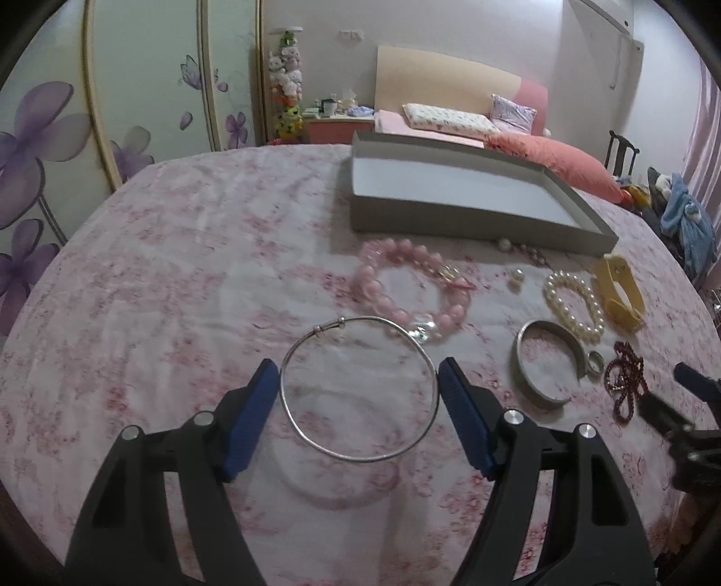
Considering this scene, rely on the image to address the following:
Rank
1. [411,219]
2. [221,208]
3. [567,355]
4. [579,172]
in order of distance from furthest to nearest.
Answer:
[579,172] > [221,208] > [411,219] > [567,355]

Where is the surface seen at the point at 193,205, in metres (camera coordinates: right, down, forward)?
(-0.187, -0.100, 0.260)

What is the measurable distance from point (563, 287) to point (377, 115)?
1958 mm

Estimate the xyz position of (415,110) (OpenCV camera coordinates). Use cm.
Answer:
(37.6, -123.5, 154.2)

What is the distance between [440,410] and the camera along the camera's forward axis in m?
0.133

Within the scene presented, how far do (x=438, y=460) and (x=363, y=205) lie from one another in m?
0.183

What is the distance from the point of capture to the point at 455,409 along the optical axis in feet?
0.289

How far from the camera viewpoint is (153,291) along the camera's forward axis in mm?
175

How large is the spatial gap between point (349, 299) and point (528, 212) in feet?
0.857

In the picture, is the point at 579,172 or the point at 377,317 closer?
the point at 377,317

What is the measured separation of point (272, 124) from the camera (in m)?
1.789

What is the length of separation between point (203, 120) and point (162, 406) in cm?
149.7

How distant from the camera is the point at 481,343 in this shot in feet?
0.532

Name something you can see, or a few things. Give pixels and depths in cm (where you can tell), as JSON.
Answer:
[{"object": "thin shiny metal bangle", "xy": [361, 392]}, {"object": "matt flowered cloth", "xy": [180, 293], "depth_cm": 17.5}, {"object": "tray", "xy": [473, 217], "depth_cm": 21.4}, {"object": "dull metal cuff", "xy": [541, 365], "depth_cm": 15.0}]

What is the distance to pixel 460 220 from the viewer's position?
0.714 ft

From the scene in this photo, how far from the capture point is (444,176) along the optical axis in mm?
327

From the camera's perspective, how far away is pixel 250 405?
0.077 metres

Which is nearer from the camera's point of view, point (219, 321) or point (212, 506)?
point (212, 506)
